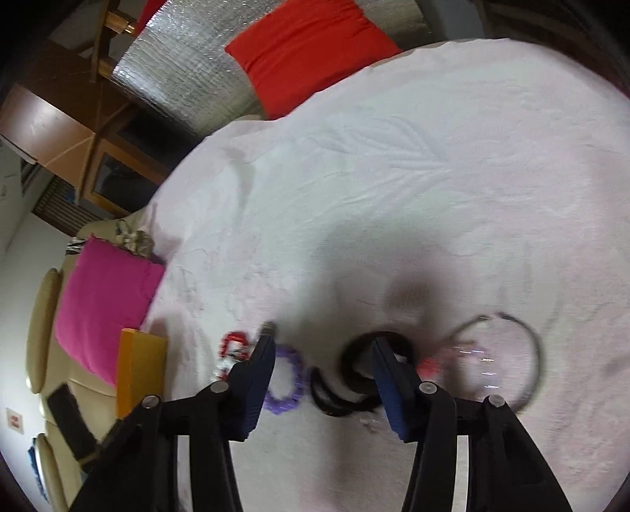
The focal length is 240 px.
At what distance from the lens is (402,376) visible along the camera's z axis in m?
0.083

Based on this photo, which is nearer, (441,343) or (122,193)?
(441,343)

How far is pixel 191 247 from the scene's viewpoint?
441mm

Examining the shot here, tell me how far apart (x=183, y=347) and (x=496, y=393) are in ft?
1.189

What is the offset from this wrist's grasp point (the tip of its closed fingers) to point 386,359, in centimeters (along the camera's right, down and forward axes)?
(2.7, -0.2, -3.4)

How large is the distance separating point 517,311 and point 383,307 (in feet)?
0.280

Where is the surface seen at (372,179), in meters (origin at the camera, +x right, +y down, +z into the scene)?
(0.047, -0.087, 0.200)

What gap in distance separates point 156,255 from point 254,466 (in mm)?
648

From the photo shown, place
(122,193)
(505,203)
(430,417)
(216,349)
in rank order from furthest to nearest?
1. (122,193)
2. (216,349)
3. (505,203)
4. (430,417)

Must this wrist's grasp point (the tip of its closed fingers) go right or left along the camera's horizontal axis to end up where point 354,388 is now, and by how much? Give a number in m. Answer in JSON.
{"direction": "right", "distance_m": 0.022}

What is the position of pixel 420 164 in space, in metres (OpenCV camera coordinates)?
(0.084, -0.094, 0.173)

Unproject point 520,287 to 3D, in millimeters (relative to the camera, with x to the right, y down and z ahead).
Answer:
(116, 6, 104)

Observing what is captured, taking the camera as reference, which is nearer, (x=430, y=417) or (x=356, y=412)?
(x=430, y=417)

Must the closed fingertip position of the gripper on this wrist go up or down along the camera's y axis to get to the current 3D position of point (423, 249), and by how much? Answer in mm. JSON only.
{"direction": "up", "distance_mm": 55}

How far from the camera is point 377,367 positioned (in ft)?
0.337

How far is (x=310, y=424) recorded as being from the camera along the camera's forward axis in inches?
5.95

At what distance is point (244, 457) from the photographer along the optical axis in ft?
0.570

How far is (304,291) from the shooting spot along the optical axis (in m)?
0.196

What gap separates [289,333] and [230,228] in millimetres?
210

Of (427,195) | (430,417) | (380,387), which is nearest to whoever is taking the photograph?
(430,417)

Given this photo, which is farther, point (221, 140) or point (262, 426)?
point (221, 140)

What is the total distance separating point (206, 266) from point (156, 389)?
0.221 m

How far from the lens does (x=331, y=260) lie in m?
0.189

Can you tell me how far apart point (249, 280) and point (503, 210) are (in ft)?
0.785

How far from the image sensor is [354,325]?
159mm

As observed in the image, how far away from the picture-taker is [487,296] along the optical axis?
11.4 centimetres

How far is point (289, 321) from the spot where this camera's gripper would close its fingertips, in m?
0.071
